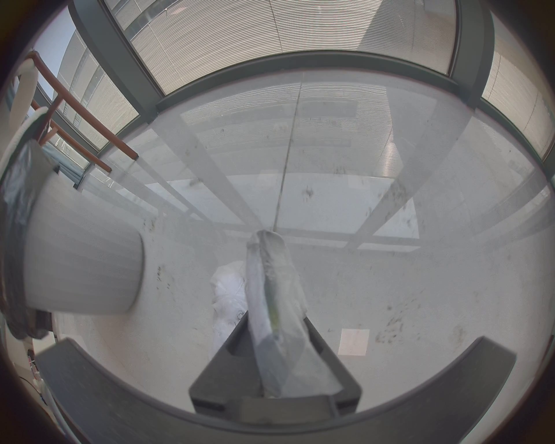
Check: pixel 221,288 nearer than 0.1 m to camera?

nope

Which one is closer up, pixel 231,212 or pixel 367,189?

Pixel 367,189 is closest.

Is the distance from the camera to pixel 384,258 smaller than the distance from the camera to pixel 247,180?

yep

What's the z-distance of pixel 323,97 from the camera?

Roughly 0.256 m.

What distance separates pixel 384,258 from pixel 367,189?

Around 0.082 m.

Estimate depth: pixel 205,330.

Looks like 0.141 m.

